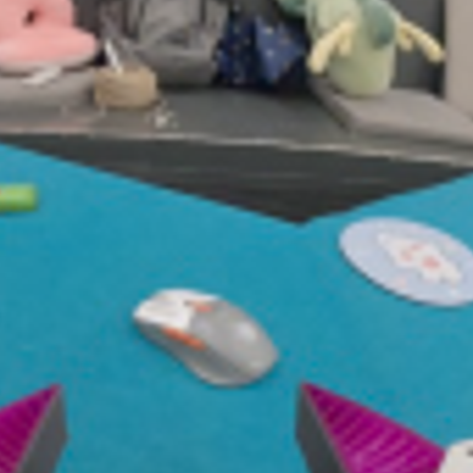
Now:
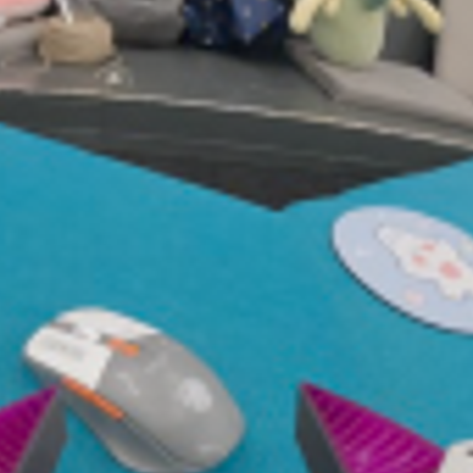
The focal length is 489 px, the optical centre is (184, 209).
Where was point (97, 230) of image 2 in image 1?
[168, 242]
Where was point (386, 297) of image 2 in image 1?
[379, 282]
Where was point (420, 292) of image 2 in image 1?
[404, 277]
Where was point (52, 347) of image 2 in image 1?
[153, 311]
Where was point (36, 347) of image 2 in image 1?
[142, 311]
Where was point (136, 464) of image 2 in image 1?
[209, 377]
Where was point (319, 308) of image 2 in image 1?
[329, 290]
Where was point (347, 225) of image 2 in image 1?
[352, 233]
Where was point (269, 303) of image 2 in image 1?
[293, 287]
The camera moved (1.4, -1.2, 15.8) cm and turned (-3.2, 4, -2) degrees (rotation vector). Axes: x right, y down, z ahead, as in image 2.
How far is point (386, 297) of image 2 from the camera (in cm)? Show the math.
Same point in image 1: (379, 282)
Lens distortion: too large to triangulate
Estimated depth ≈ 35.9 cm
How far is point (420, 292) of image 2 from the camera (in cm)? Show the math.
Same point in image 1: (404, 277)
Lens distortion: too large to triangulate
Estimated depth ≈ 37.0 cm
